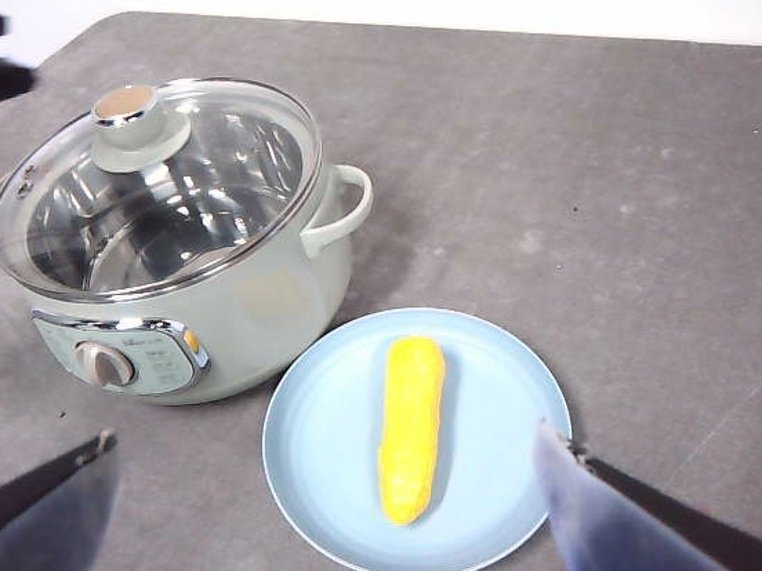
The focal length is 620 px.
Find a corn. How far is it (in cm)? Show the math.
Location: (414, 362)
Edges: (400, 525), (419, 336)
Apparent span = sqrt((419 - 400)^2 + (525 - 336)^2) = 190 px
Physical span ≈ 12.5 cm
Depth = focal length * physical span / apparent span = 620 * 12.5 / 190 = 40.8 cm
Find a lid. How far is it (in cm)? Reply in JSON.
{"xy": [170, 179], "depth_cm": 52.0}
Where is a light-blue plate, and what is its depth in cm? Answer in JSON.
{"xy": [323, 424], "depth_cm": 44.0}
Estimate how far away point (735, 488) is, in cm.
36.8
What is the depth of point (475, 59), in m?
0.706
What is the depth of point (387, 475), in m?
0.381
